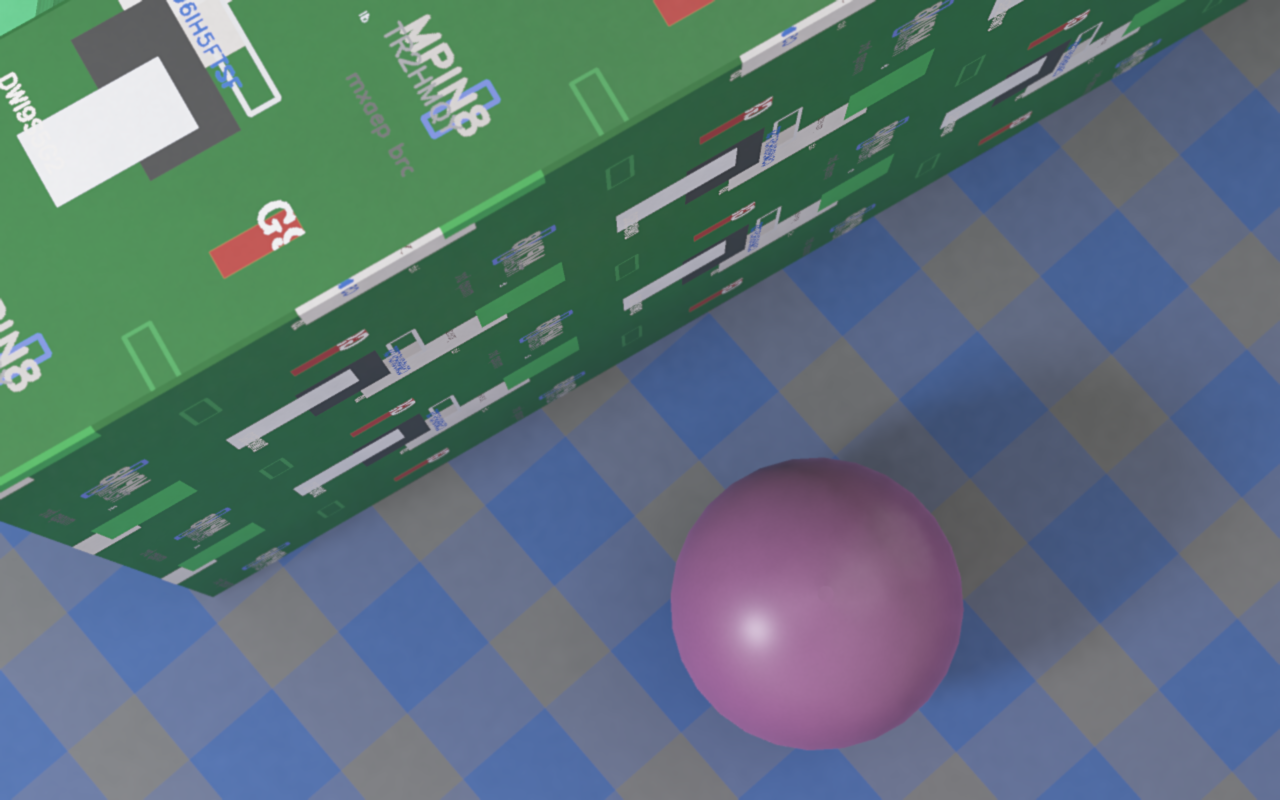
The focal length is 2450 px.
Compute the depth difference, the spot at (40, 665) minus the spot at (500, 17). Answer in inches.
6.8
Let me know the depth of the spot at (621, 425). Answer in inches.
20.1
Is the separation between the ball at (816, 603) and the camera under 7 in?
no
For this image, determine the depth of the spot at (803, 193). Answer in inches.
17.6
Give me the range from the camera to the spot at (412, 449). Answer in inches.
18.6
distance camera the spot at (702, 305)
Answer in inches.
19.8
